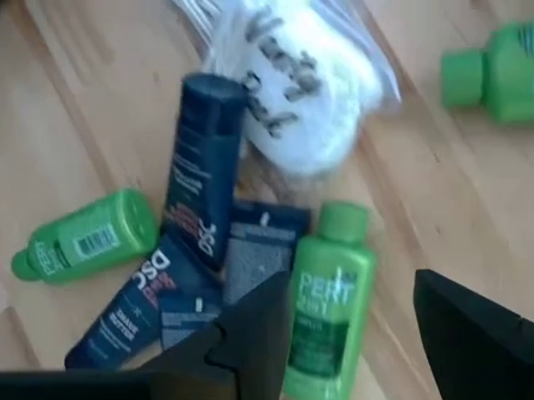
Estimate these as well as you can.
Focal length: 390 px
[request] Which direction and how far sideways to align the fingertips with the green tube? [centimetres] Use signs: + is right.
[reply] -1.1
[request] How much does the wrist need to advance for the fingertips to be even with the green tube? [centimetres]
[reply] 4.9
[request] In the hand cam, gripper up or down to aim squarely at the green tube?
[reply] down
